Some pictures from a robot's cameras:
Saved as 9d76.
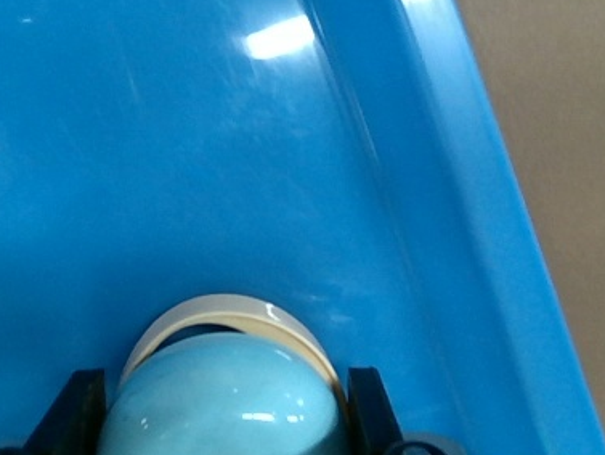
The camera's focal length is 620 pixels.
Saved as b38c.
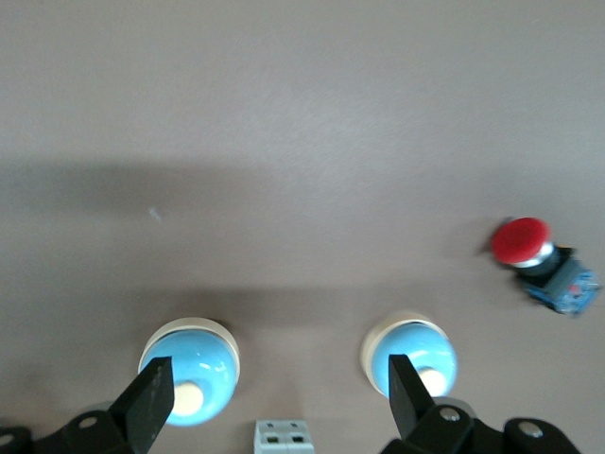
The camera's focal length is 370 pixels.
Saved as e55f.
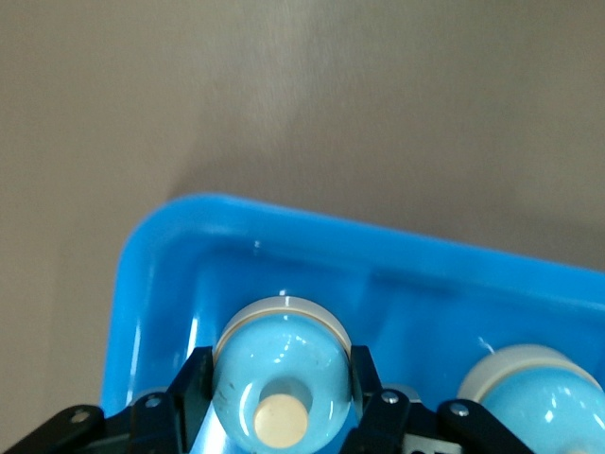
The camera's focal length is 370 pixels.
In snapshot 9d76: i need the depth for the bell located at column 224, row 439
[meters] 0.124 m
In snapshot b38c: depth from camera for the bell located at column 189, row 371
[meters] 0.206 m
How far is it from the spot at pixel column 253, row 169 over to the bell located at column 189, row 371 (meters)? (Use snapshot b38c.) 0.125 m
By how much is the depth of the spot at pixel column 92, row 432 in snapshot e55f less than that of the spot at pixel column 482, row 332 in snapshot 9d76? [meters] 0.056 m
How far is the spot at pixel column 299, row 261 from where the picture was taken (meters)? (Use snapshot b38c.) 0.247 m
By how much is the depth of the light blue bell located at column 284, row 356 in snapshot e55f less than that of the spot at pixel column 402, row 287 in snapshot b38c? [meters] 0.130 m
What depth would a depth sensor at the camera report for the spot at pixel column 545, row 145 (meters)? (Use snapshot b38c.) 0.265 m
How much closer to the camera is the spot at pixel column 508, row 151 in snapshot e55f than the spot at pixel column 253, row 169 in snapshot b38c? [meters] 0.070 m
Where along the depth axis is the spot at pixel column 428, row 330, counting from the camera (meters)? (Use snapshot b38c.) 0.251 m
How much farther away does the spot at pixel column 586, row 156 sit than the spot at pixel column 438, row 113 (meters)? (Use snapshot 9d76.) 0.038 m
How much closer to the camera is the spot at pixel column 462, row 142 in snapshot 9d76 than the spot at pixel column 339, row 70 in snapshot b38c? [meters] 0.088 m
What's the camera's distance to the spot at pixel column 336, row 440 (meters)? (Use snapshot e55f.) 0.181 m
